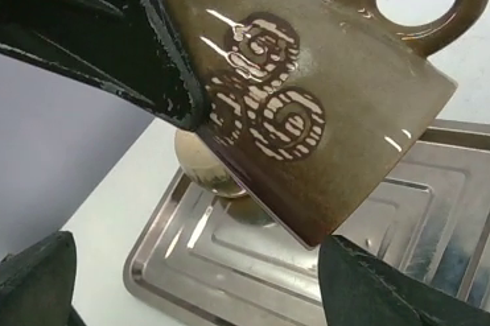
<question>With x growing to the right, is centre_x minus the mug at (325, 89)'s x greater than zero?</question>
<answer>no</answer>
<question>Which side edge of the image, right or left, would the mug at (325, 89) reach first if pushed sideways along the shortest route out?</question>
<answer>right</answer>
